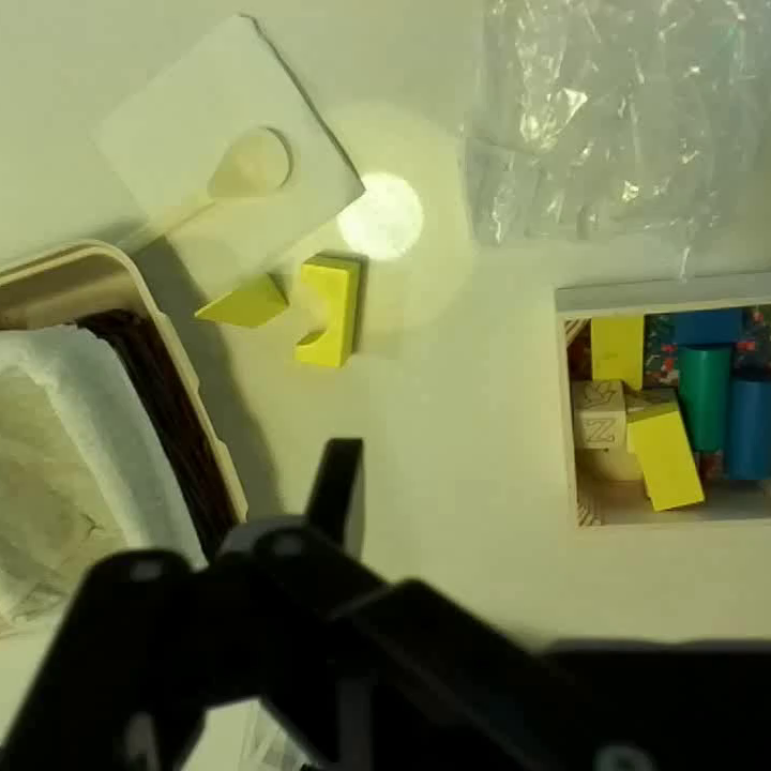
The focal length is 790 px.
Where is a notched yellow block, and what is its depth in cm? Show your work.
Pixel: (336, 311)
Opposite edges: (321, 365), (331, 257)
Span in the image = √((331 − 321)² + (365 − 257)²) = 108 px
Real span ≈ 6.4 cm
Depth = focal length × real span ÷ span in the image = 790 × 6.4 ÷ 108 = 46.8 cm
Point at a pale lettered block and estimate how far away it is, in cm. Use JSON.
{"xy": [600, 418], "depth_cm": 45.3}
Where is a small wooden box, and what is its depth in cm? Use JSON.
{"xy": [688, 295], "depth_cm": 42.5}
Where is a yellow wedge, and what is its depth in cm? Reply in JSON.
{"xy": [246, 303], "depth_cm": 46.9}
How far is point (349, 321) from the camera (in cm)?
47.4
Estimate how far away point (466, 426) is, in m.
0.506
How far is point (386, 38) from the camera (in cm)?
43.6
